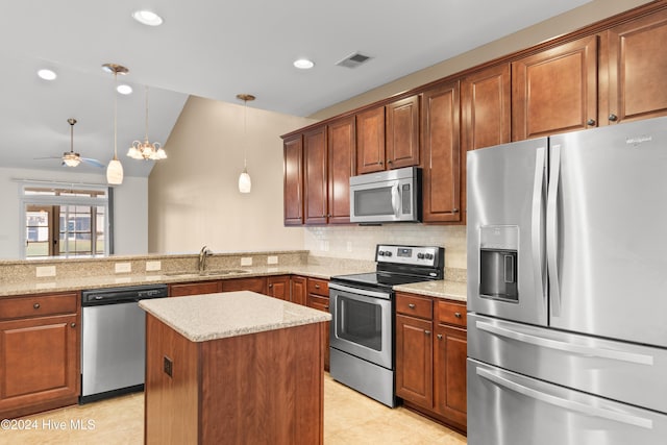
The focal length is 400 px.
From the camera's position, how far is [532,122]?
2.42m

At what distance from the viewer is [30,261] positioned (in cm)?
335

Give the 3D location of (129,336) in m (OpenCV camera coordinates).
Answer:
(-1.65, 0.92, 3.24)

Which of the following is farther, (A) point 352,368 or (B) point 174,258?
(B) point 174,258

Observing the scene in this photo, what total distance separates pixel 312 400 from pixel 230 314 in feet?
1.81

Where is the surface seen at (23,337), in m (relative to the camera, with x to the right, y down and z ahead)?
(-2.22, 0.82, 2.87)

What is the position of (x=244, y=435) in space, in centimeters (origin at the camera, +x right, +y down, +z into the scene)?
(-37, 88, 166)

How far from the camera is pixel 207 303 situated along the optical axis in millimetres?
2176

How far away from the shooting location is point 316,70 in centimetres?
349

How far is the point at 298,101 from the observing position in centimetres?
436

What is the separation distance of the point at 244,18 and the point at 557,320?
8.30 feet

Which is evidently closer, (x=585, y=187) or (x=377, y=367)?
(x=585, y=187)

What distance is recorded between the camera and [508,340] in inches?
83.4

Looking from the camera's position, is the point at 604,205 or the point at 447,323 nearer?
the point at 604,205

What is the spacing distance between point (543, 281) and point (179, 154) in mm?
7478

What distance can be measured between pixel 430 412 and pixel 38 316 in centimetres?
292

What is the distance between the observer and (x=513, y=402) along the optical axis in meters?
2.08

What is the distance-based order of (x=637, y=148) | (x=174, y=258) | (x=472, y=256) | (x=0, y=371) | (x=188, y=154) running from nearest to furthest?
1. (x=637, y=148)
2. (x=472, y=256)
3. (x=0, y=371)
4. (x=174, y=258)
5. (x=188, y=154)

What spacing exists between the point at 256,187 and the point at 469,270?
3.94 metres

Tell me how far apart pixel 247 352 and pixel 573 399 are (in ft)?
4.90

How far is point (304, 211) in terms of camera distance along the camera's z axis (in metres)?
4.45

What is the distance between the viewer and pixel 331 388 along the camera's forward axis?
3.41 m

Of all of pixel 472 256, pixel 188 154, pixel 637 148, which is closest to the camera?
pixel 637 148
